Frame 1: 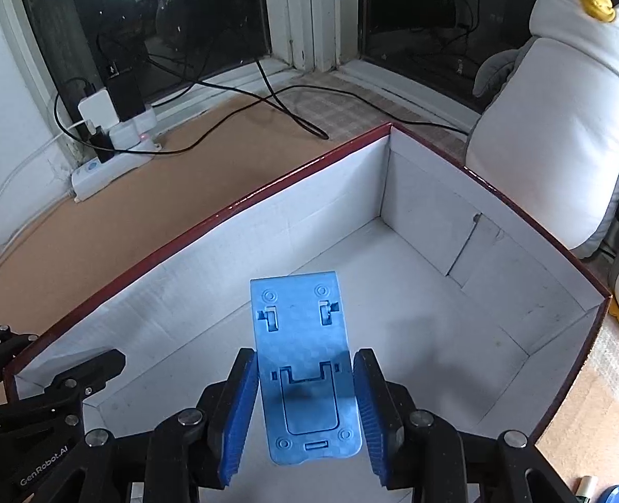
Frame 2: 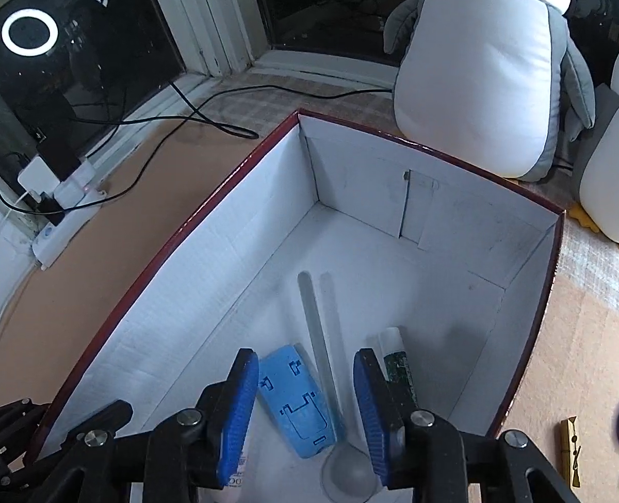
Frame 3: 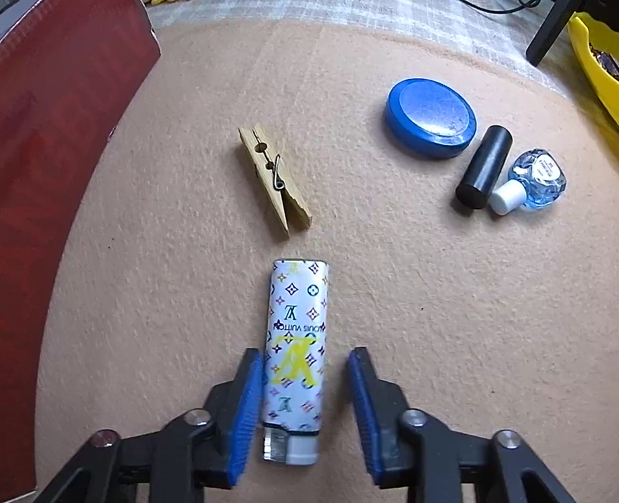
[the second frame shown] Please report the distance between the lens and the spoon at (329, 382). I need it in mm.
207 mm
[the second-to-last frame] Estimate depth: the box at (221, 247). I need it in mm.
207 mm
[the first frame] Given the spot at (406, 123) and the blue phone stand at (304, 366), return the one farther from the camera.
the spot at (406, 123)
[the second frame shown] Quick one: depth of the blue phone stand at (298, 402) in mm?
197 mm
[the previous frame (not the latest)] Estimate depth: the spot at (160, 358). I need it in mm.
197 mm
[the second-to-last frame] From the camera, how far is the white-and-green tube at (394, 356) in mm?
196 mm
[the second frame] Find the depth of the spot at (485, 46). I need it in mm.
180 mm
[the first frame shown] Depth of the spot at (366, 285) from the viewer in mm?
249 mm
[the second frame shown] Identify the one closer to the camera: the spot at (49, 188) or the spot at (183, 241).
the spot at (183, 241)
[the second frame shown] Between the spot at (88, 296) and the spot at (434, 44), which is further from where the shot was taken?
the spot at (88, 296)
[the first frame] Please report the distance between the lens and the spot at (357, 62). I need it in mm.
487 mm
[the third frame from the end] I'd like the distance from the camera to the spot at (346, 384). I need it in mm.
114 mm
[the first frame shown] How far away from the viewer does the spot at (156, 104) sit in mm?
416 mm
